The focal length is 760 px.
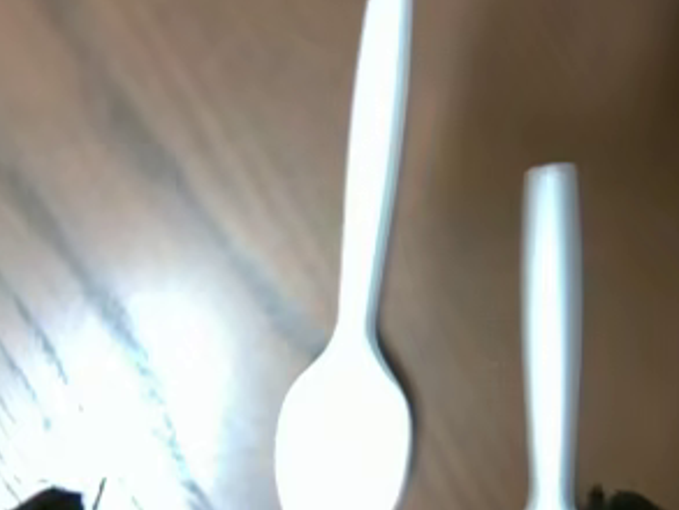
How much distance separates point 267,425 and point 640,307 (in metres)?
0.119

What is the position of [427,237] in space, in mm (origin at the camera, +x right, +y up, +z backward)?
(26, 5, -227)

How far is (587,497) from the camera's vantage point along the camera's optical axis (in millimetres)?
234

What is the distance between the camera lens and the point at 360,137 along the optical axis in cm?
22.4

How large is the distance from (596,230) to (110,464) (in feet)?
0.552

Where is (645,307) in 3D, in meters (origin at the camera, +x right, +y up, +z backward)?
(0.092, -0.016, -0.226)

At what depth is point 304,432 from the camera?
22.8 cm

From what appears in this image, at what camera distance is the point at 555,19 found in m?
0.218

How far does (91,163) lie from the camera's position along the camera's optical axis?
22.9cm

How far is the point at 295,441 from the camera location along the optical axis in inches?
8.99

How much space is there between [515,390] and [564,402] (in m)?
0.015

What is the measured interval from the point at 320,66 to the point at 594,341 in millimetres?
116

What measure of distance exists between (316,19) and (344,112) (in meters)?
0.028

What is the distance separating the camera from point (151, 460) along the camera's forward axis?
0.239 metres

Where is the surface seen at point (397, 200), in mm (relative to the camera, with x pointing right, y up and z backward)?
(17, 16, -226)

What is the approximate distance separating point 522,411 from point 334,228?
0.264ft

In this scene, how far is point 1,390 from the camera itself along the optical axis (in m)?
0.239

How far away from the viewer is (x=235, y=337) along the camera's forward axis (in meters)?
0.233
